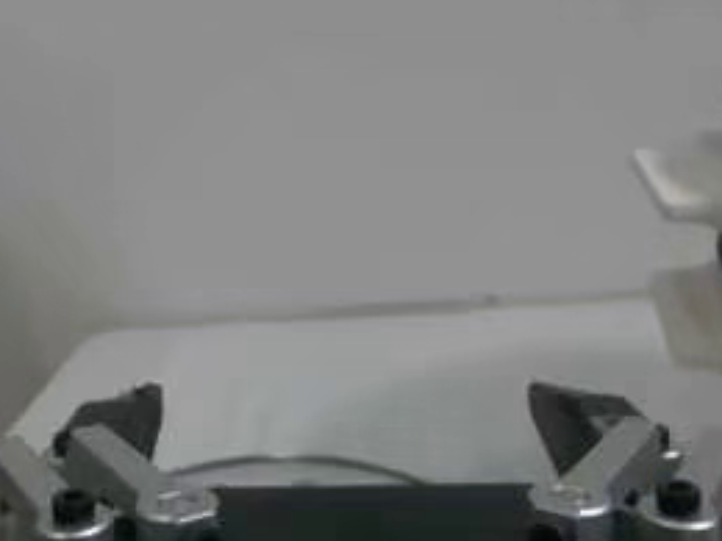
Q1. How much farther into the scene does the point at <304, 153> lie than the point at <712, 406>?
A1. The point at <304, 153> is farther by 14.1 cm.

Q2. How far off is the point at <6, 400> from whoever took this picture?
A2. It's about 81.4 cm away.

Q3. Camera-to-point at <531, 220> range?
A3. Roughly 71.5 cm from the viewpoint.

Q4. what depth is the point at <537, 212> at
A4. Roughly 71.3 cm.

Q5. please estimate depth for the point at <531, 176>
A5. It's about 70.2 cm away.

Q6. In this picture, how far from the camera is the point at <467, 59>?
A6. Its depth is about 67.4 cm.

